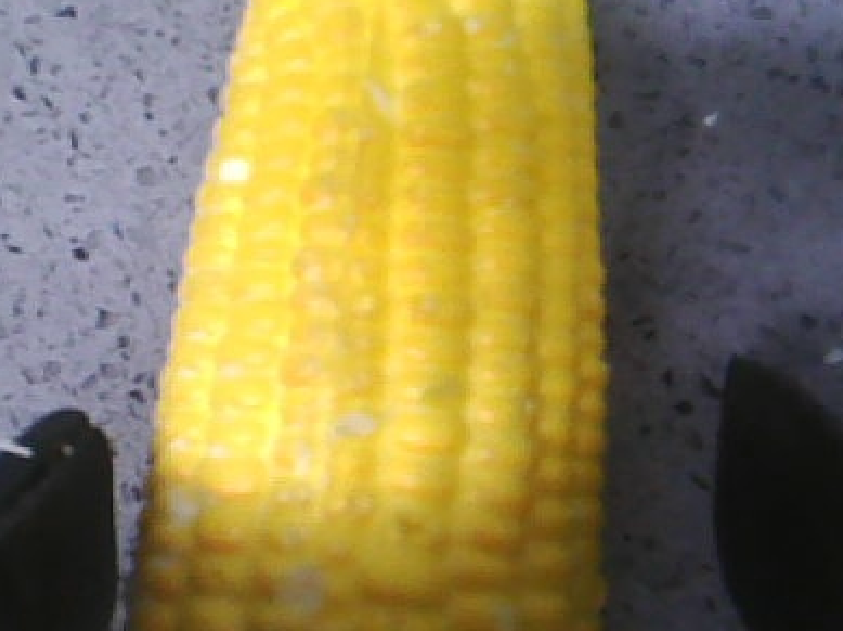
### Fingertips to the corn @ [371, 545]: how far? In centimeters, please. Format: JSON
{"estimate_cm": 1.4}

